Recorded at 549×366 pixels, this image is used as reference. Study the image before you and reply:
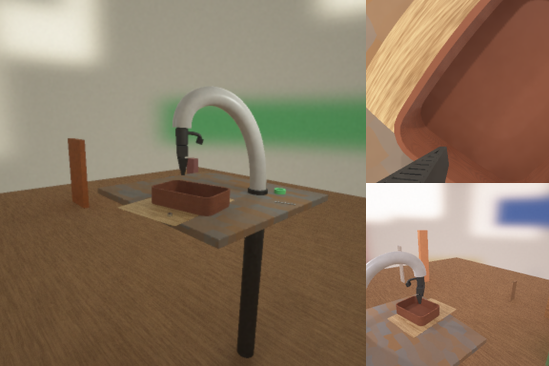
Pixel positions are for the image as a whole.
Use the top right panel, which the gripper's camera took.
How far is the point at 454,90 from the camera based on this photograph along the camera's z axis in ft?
0.771

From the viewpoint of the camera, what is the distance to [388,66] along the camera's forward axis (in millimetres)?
246

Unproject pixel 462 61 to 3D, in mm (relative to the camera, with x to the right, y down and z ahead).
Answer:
(6, -34, 226)

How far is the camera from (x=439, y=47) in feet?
0.756

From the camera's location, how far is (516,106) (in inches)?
8.90

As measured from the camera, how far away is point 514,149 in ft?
0.781

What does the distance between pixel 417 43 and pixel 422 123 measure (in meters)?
0.099

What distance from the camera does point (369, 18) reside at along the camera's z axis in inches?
9.40

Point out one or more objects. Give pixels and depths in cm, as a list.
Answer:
- bin (535,77): 21.5 cm

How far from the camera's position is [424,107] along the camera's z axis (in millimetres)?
246

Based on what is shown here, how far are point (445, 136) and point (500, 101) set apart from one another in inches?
3.29

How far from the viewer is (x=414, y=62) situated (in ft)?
0.785

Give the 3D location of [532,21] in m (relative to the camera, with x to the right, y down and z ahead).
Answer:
(0.081, -0.081, 0.203)
